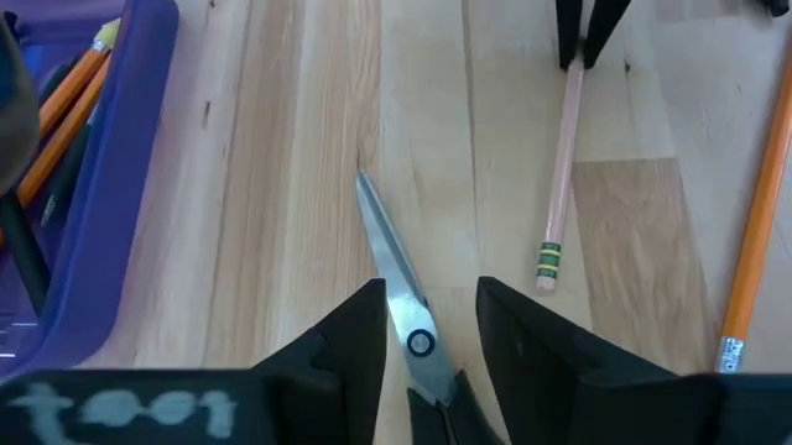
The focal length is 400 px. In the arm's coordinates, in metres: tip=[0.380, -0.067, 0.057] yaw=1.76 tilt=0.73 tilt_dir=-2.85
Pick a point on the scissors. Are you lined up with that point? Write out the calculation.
Scissors: pixel (399, 291)
Where the gripper would land if lowered straight down: (437, 325)
Error right in the picture ≈ -0.015 m
Error up in the picture ≈ 0.015 m
Picture right, in the arm's axes = (cos(yaw), sin(yaw)) = (cos(1.76), sin(1.76)) = (-0.188, 0.982)
Picture up, in the arm's axes = (-sin(yaw), cos(yaw)) = (-0.982, -0.188)
Move = error right × picture right + error up × picture up = -0.015 × (-0.188, 0.982) + 0.015 × (-0.982, -0.188) = (-0.012, -0.018) m
New position = tip + move = (0.380, -0.067) + (-0.012, -0.018) = (0.368, -0.085) m
Length of the move = √((-0.012)² + (-0.018)²) = 0.022 m
Lined up (within 0.02 m)? 0.022 ≥ 0.02, so no
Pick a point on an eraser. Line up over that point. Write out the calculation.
Eraser: pixel (546, 283)
Where the gripper would land if lowered straight down: (437, 325)
Error right in the picture ≈ 0.046 m
Error up in the picture ≈ 0.017 m
Picture right, in the arm's axes = (cos(yaw), sin(yaw)) = (cos(1.76), sin(1.76)) = (-0.188, 0.982)
Picture up, in the arm's axes = (-sin(yaw), cos(yaw)) = (-0.982, -0.188)
Move = error right × picture right + error up × picture up = 0.046 × (-0.188, 0.982) + 0.017 × (-0.982, -0.188) = (-0.025, 0.042) m
New position = tip + move = (0.380, -0.067) + (-0.025, 0.042) = (0.355, -0.025) m
Length of the move = √((-0.025)² + 0.042²) = 0.049 m
Lined up already (within 0.02 m)? 0.049 ≥ 0.02, so no
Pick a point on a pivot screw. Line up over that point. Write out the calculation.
Pivot screw: pixel (421, 343)
Where the gripper would land if lowered straight down: (437, 325)
Error right in the picture ≈ -0.007 m
Error up in the picture ≈ -0.007 m
Picture right, in the arm's axes = (cos(yaw), sin(yaw)) = (cos(1.76), sin(1.76)) = (-0.188, 0.982)
Picture up, in the arm's axes = (-sin(yaw), cos(yaw)) = (-0.982, -0.188)
Move = error right × picture right + error up × picture up = -0.007 × (-0.188, 0.982) + (-0.007) × (-0.982, -0.188) = (0.008, -0.006) m
New position = tip + move = (0.380, -0.067) + (0.008, -0.006) = (0.388, -0.073) m
Length of the move = √(0.008² + (-0.006)²) = 0.010 m
Lined up already (within 0.02 m)? 0.010 < 0.02, so yes
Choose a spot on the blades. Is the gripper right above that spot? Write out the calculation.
Blades: pixel (378, 229)
Where the gripper would land if lowered straight down: (437, 325)
Error right in the picture ≈ -0.025 m
Error up in the picture ≈ 0.044 m
Picture right, in the arm's axes = (cos(yaw), sin(yaw)) = (cos(1.76), sin(1.76)) = (-0.188, 0.982)
Picture up, in the arm's axes = (-sin(yaw), cos(yaw)) = (-0.982, -0.188)
Move = error right × picture right + error up × picture up = -0.025 × (-0.188, 0.982) + 0.044 × (-0.982, -0.188) = (-0.039, -0.033) m
New position = tip + move = (0.380, -0.067) + (-0.039, -0.033) = (0.341, -0.100) m
Length of the move = √((-0.039)² + (-0.033)²) = 0.051 m
Lined up (within 0.02 m)? 0.051 ≥ 0.02, so no
